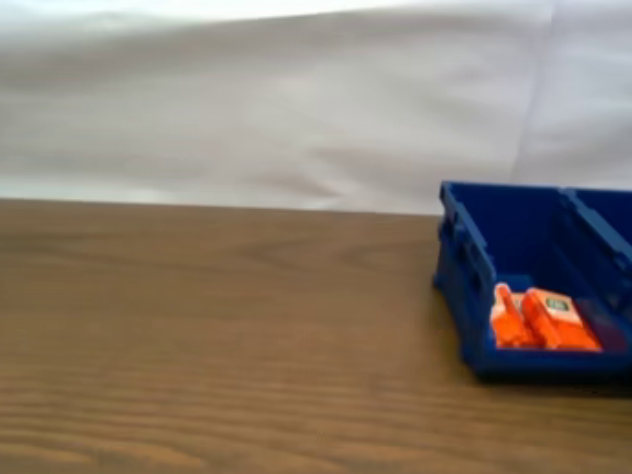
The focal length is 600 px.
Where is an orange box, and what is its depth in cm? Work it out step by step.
Location: (555, 323)
Edge pixels: (533, 288), (574, 349)
Apparent span = √((574 − 533)² + (349 − 288)²) = 73 px
Real span ≈ 4.8 cm
Distance from the camera = focal length × real span / apparent span = 600 × 4.8 / 73 = 39.5 cm
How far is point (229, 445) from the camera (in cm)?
33.2
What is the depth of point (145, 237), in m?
0.539
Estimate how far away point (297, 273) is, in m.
0.499
